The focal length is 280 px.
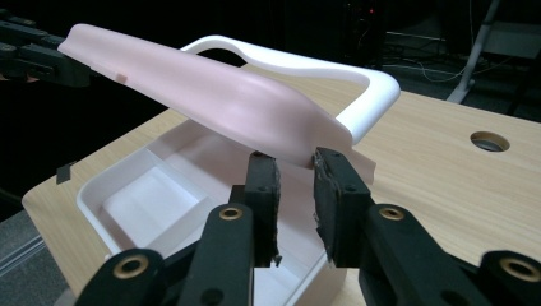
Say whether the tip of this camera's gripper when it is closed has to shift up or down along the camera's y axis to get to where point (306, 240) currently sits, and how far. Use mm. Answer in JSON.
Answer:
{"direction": "down", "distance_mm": 63}

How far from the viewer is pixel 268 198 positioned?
72 millimetres

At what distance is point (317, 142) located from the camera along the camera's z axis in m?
0.100

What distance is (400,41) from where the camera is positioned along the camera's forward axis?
2.099 m

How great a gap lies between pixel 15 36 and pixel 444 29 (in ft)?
7.258

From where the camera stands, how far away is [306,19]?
1574mm

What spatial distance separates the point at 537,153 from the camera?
0.390 metres

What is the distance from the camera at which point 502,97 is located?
1.510 metres

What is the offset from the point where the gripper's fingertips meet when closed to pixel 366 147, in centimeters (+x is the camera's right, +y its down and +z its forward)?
(14.5, -1.5, 32.7)

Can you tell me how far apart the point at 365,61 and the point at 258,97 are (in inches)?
80.75

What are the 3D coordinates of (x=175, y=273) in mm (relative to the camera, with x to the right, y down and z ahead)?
(-21, 27, 61)

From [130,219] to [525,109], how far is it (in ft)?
6.133

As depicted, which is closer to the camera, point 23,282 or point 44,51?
point 44,51

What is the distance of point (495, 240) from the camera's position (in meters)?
0.304

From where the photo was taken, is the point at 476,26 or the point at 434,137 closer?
the point at 434,137

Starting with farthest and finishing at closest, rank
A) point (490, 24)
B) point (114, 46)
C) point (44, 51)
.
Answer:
point (490, 24) > point (44, 51) > point (114, 46)

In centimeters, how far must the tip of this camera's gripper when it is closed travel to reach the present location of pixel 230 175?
18.4

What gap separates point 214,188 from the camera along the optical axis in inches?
10.85

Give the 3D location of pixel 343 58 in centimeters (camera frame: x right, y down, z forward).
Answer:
(46.9, -60.1, 175.8)

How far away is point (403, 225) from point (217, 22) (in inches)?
63.83

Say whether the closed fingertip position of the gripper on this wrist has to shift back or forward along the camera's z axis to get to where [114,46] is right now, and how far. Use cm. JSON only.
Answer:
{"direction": "forward", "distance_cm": 4.7}

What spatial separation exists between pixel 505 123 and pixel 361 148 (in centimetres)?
24.1

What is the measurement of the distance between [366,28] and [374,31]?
0.054 m

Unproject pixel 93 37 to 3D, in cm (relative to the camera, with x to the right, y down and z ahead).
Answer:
(-11.1, -7.2, 17.3)

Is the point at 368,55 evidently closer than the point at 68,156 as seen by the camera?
No

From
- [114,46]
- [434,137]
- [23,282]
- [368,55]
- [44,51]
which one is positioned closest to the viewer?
[114,46]

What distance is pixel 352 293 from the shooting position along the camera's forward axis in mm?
281
